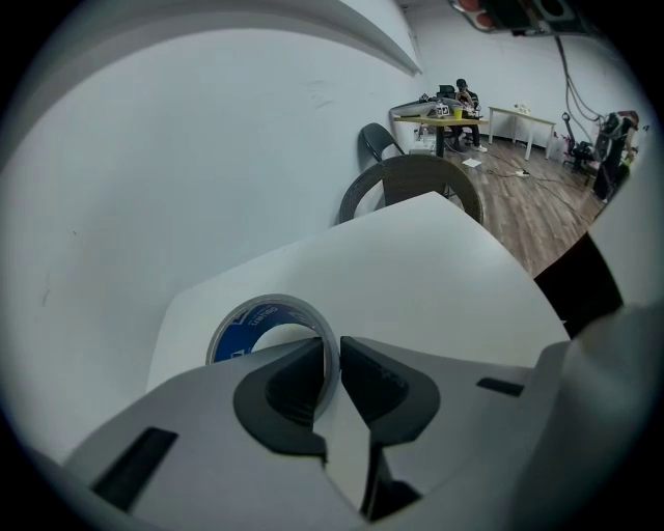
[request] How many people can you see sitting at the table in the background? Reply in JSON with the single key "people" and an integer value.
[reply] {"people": 1}
[request] distance from camera to the white table seen at (415, 271)?
[reply] The white table seen at (415, 271) sits about 14.8 cm away.
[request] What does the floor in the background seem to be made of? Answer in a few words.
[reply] Wood or wood-look planks
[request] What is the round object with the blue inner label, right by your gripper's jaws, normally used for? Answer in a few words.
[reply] Sticking or sealing things
[request] Depth reading at point (238, 201)?
[reply] Roughly 36.9 cm from the viewpoint.
[request] Which is nearer to the camera, would you say: point (409, 212) or point (280, 300)?
[reply] The nearer one is point (280, 300).
[request] What's the spatial distance between the white table seen at (415, 271) and point (199, 275)?
[reply] Around 45.9 cm, point to point.
